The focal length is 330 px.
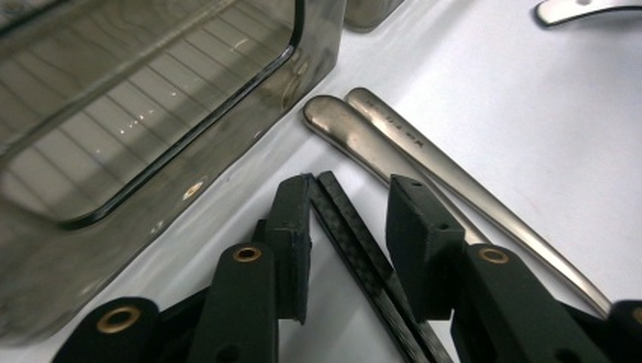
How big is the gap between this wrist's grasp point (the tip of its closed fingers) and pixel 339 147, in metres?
0.03

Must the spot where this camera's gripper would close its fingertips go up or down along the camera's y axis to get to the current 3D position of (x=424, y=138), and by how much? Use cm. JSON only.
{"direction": "up", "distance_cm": 2.5}

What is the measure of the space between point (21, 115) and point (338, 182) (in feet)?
0.41

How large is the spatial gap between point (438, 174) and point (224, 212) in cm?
8.1

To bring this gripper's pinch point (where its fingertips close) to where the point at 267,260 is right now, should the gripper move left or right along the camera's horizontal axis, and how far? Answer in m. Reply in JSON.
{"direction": "left", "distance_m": 0.020}

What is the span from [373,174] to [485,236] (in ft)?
0.15

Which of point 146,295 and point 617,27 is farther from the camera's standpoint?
point 617,27

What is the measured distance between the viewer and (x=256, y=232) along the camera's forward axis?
8.4 centimetres

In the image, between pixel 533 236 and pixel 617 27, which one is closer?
pixel 533 236

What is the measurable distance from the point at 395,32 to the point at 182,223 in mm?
134

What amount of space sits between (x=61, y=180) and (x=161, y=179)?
0.170 ft

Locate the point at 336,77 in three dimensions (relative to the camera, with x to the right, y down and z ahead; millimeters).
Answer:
(7, -47, 148)

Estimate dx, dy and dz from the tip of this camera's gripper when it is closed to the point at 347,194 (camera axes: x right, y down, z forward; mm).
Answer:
(0, -3, 9)

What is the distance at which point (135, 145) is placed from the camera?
122 millimetres

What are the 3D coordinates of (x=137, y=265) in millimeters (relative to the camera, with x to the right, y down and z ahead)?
(-60, 27, 106)

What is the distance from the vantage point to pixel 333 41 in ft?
0.42

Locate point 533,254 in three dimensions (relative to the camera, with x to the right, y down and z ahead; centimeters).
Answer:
(7.5, 2.6, 11.5)

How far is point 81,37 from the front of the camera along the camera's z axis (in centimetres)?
14.3

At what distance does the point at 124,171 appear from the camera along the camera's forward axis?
0.384ft

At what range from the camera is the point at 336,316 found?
0.344ft

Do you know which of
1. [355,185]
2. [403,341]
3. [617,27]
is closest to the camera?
[403,341]

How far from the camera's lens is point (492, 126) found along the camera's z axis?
0.14m

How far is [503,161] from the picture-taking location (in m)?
0.14

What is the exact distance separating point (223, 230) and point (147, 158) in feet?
0.13

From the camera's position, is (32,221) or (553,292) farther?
(553,292)

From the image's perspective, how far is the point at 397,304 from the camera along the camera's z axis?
0.348ft

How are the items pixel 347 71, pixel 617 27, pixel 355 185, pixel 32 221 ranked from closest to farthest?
pixel 32 221 → pixel 355 185 → pixel 347 71 → pixel 617 27
